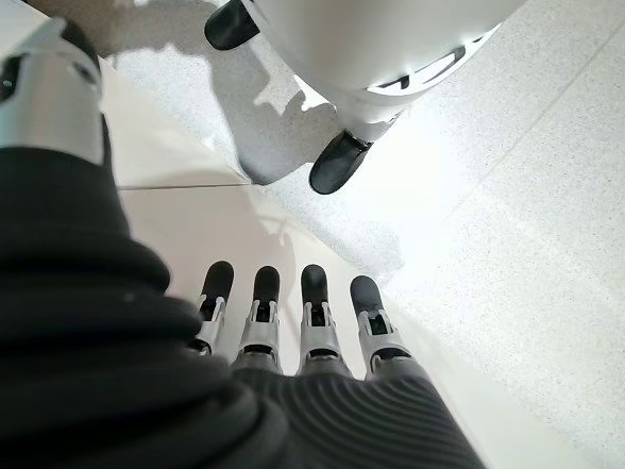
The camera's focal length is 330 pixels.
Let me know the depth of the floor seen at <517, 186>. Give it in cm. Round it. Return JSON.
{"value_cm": 59}

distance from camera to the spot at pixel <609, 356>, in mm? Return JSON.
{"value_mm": 620}

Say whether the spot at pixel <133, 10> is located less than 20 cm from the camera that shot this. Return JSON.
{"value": false}

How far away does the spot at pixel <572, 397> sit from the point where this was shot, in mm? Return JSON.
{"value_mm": 621}

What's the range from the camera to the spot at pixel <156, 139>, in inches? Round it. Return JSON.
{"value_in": 12}

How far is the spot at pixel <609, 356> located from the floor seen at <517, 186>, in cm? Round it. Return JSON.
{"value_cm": 31}

